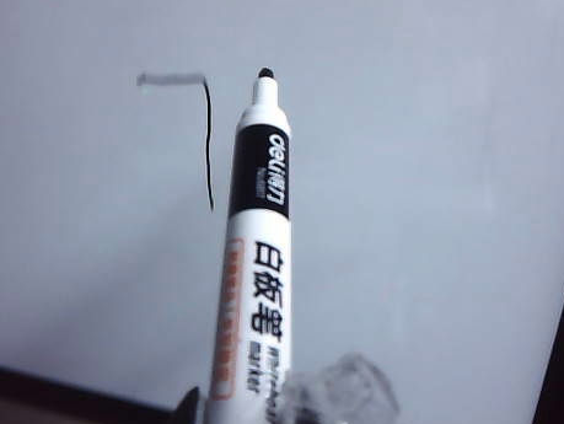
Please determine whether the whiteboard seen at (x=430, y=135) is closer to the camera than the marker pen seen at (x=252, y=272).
no
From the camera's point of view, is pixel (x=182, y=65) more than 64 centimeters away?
no
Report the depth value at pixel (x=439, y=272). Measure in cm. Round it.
44 centimeters
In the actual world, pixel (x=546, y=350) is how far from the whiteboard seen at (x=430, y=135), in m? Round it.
0.20 meters
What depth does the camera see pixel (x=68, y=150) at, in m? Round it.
0.50 meters
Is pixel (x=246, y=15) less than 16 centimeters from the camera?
no
